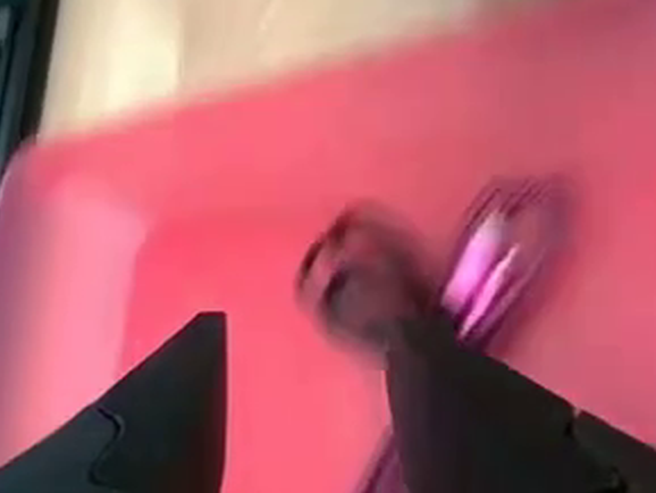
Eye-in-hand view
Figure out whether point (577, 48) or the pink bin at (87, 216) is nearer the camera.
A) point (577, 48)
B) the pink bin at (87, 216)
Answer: A
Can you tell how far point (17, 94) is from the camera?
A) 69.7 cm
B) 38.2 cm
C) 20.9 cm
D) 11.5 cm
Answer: B
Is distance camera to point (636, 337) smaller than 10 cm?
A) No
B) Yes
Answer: A
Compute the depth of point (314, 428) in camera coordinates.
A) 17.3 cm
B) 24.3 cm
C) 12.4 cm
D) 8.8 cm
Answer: B
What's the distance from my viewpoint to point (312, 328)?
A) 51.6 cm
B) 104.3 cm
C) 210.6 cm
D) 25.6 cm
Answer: D
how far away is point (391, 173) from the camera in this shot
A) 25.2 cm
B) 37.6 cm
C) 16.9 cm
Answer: A
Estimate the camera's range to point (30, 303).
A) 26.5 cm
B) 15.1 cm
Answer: A
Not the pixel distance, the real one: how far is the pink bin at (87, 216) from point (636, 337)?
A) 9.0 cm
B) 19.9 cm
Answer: B
